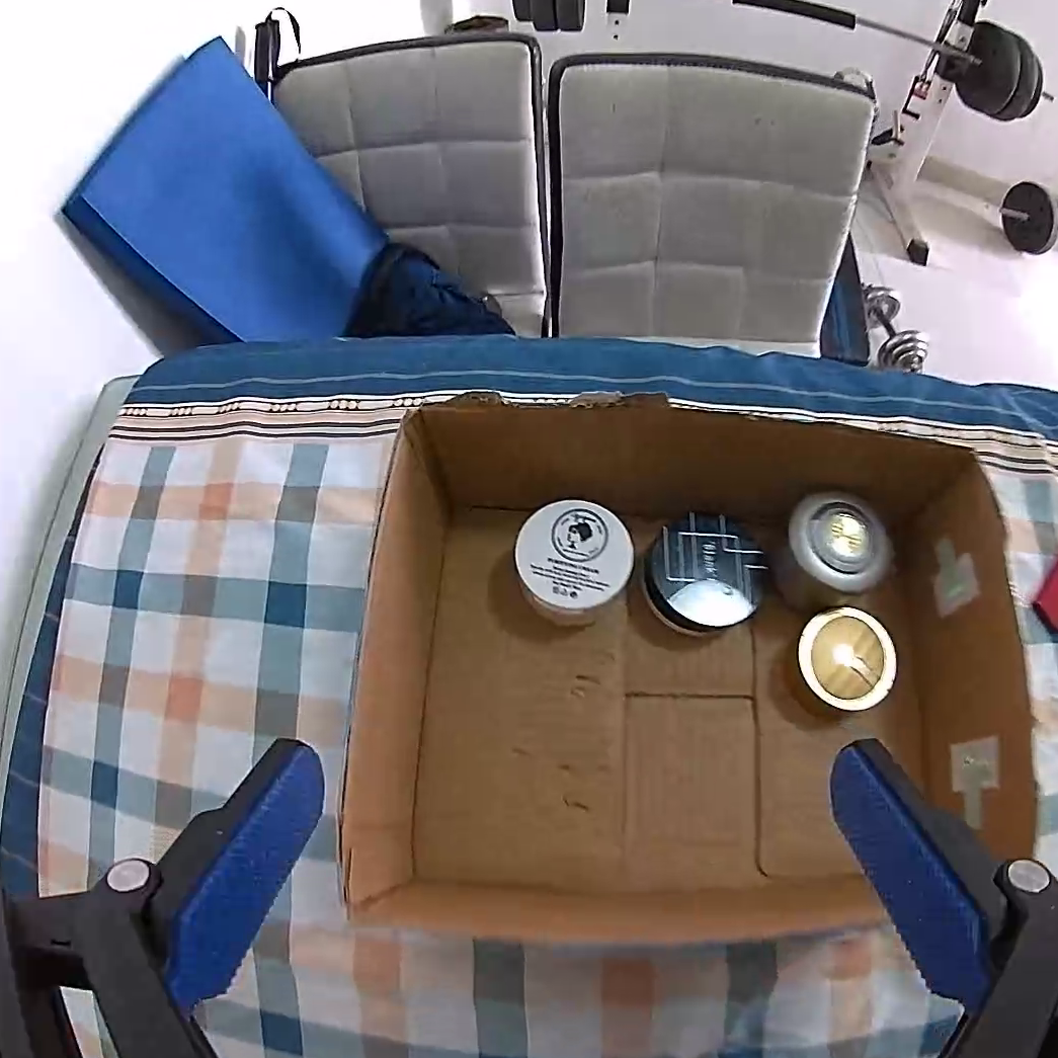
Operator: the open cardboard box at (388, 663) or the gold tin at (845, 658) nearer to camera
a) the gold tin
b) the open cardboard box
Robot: b)
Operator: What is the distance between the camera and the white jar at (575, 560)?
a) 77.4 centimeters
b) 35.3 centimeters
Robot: b)
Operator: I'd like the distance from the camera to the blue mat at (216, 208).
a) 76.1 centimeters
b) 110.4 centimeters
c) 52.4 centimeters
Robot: c)
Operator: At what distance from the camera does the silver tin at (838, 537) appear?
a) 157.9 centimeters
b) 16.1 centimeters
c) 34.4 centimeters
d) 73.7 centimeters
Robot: c)
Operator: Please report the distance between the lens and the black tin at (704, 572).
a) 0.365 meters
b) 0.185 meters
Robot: a)
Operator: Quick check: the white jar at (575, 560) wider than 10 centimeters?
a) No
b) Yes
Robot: a)
